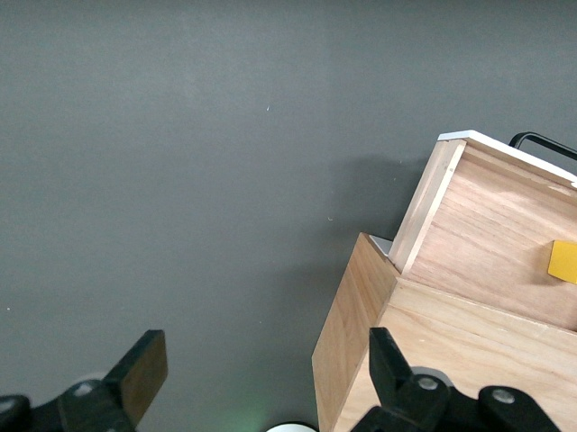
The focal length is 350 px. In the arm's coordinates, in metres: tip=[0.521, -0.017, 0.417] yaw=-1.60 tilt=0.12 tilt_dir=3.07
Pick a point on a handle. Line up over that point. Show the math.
Handle: at (534, 137)
Where the gripper would land: (286, 204)
Gap right in the image ≈ 0.309 m
Gap up in the image ≈ 0.101 m
Image right, in the arm's axes = (cos(yaw), sin(yaw)) = (cos(-1.60), sin(-1.60)) = (-0.029, -1.000)
Image up, in the arm's axes = (-sin(yaw), cos(yaw)) = (1.000, -0.029)
Move = gap right * image right + gap up * image up = 0.309 * (-0.029, -1.000) + 0.101 * (1.000, -0.029) = (0.092, -0.312) m
Target = tip + move = (0.521, -0.017) + (0.092, -0.312) = (0.613, -0.329) m
Length of the move = sqrt(0.092^2 + (-0.312)^2) = 0.325 m
Lined up before the move (within 0.02 m)? 0.325 >= 0.02, so no
